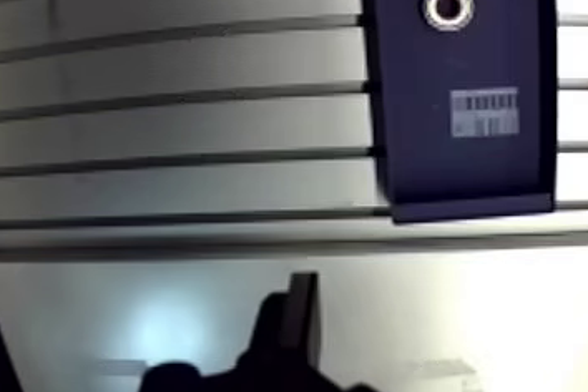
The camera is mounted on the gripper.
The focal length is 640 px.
Input: What is the true 3D distance from the small white barcode label at (485, 110) to the flat dark rectangular tray at (411, 108)?
A. 39 mm B. 28 mm C. 56 mm
Output: C.
Input: Please estimate the real-world length of the small white barcode label, taking its longest visible dimension.
A. 34 mm B. 52 mm C. 123 mm D. 80 mm
Output: B.
Input: What's the small white barcode label's width?
A. 36 mm B. 71 mm
Output: A.
Input: Can you tell how far the silver slotted aluminium table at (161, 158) is from the camera?
A. 104 mm B. 491 mm C. 226 mm D. 48 mm
Output: B.
